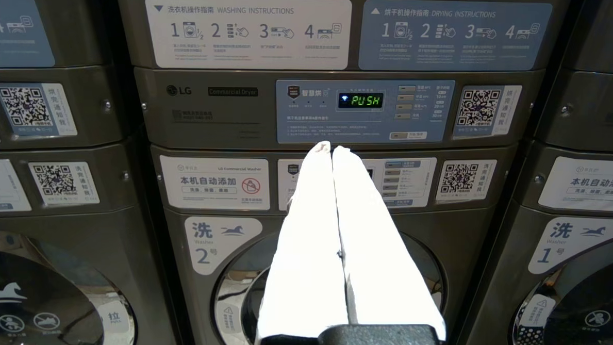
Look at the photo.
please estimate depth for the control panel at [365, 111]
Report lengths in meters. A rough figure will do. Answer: Its depth is about 0.54 meters.
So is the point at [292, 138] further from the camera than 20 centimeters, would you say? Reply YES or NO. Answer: YES
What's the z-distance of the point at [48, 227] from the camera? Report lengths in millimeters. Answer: Around 621 millimeters.
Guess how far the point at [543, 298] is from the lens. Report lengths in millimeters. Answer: Roughly 750 millimeters.
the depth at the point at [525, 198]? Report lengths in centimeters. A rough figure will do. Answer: I'd say 66 centimeters.
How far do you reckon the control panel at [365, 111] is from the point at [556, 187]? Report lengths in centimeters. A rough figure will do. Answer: 40 centimeters
